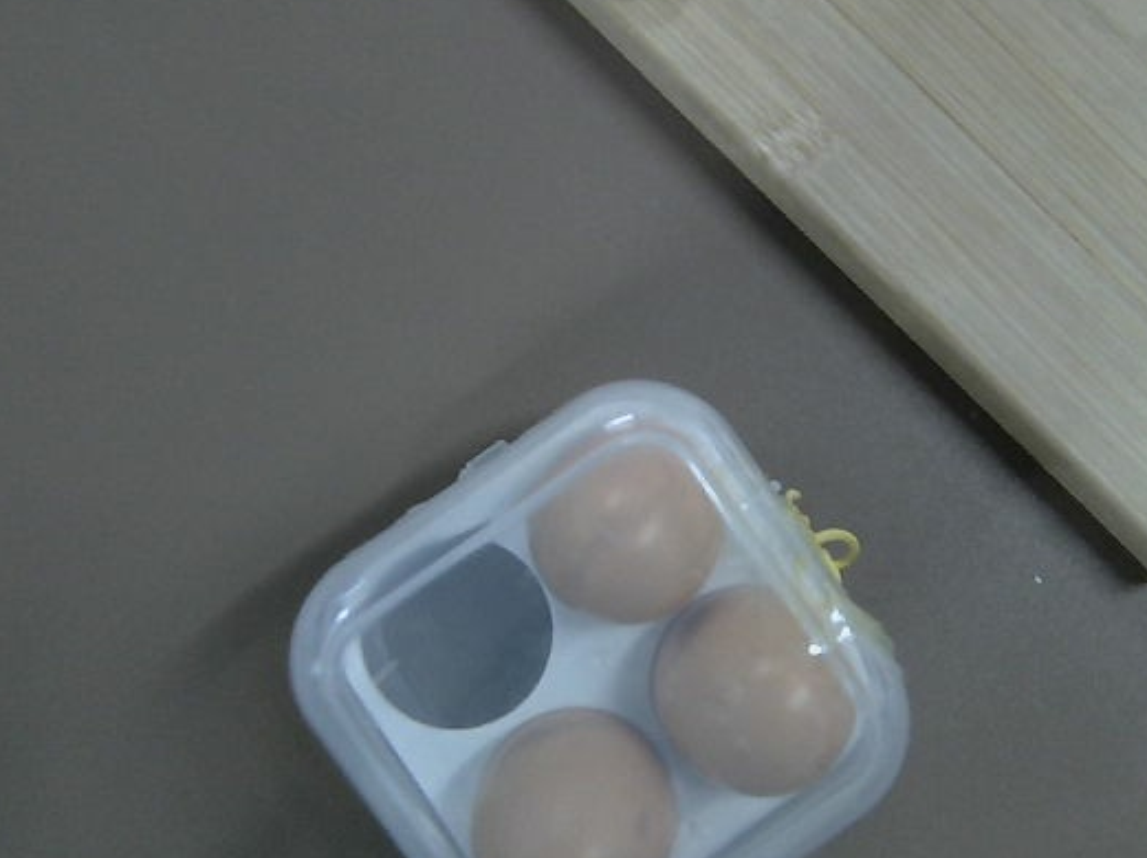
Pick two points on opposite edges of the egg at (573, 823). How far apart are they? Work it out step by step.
True size: about 4.1 cm
Edge pixels: (478, 792), (668, 855)
Size in pixels = sqrt((668 - 478)^2 + (855 - 792)^2) = 200 px
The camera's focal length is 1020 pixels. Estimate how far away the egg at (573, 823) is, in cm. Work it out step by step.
Depth = focal length * true size / size in pixels = 1020 * 4.1 / 200 = 20.9 cm
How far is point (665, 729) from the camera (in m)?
0.214
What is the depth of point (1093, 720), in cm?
25.5
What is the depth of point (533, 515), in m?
0.214
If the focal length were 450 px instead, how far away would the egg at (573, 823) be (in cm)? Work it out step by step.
Depth = focal length * true size / size in pixels = 450 * 4.1 / 200 = 9.2 cm
